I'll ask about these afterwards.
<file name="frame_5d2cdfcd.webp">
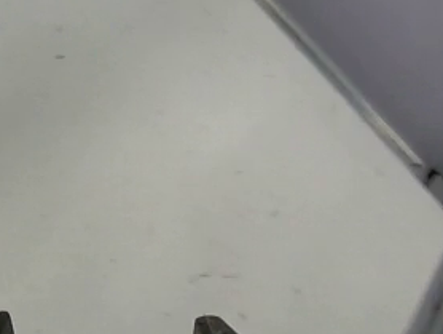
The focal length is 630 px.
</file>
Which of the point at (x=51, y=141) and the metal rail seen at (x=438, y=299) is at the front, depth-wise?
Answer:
the point at (x=51, y=141)
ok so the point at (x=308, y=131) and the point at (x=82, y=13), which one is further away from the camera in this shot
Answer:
the point at (x=308, y=131)
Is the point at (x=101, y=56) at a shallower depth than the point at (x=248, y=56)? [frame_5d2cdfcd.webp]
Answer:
yes
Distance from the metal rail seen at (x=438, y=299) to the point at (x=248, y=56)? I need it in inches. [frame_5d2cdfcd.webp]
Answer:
9.5 inches
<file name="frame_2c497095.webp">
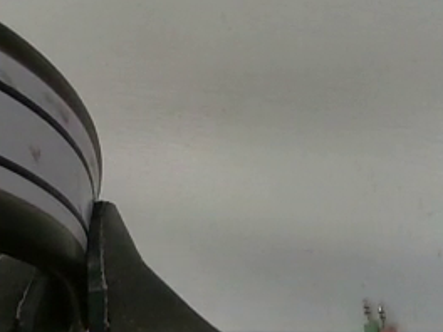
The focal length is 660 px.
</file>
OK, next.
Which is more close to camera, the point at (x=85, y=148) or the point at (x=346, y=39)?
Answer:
the point at (x=85, y=148)
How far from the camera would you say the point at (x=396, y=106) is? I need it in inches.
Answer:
16.9 inches
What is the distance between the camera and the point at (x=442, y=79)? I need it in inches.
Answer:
16.5 inches
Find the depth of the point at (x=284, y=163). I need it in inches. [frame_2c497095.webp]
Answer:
18.1 inches
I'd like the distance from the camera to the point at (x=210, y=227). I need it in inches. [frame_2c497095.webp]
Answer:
18.9 inches
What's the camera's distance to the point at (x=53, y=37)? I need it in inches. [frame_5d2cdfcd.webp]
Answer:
15.7 inches
